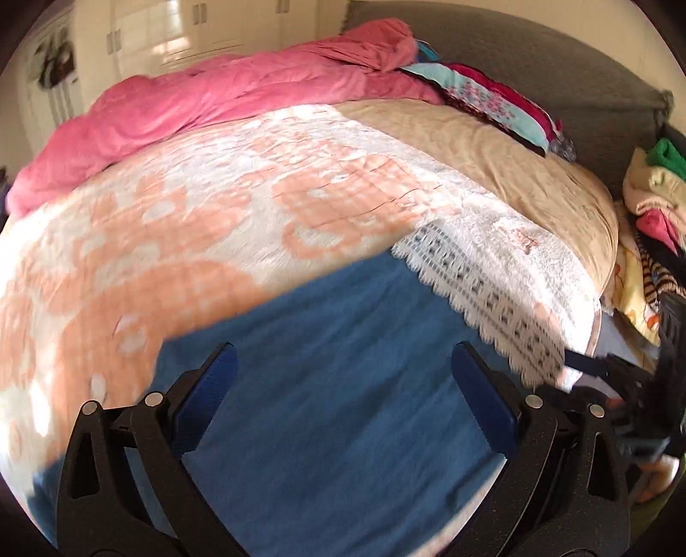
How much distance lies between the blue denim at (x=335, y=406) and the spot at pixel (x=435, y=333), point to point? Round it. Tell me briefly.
It comes to 10 centimeters.

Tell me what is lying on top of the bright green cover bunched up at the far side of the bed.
The cover bunched up at the far side of the bed is pink, not green, and a colorful patterned pillow lies by its right end.

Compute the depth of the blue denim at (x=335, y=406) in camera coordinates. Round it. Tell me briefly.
16 centimeters from the camera.

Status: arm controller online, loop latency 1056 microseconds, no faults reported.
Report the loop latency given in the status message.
1056 microseconds

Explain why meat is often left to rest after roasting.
Resting helps the meat keep its juices when it is cut.

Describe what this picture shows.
A black two-fingered gripper is held over a bed where a blue garment or cloth with a lacy strip lies on a peach and white bedspread, with a pink cover, a colorful pillow and white cabinets behind.

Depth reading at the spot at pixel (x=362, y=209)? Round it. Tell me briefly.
32 centimeters or so.

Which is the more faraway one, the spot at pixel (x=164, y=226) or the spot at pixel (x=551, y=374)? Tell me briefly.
The spot at pixel (x=164, y=226), by depth.

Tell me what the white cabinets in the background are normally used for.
They are normally used for storing things such as clothes and household items.

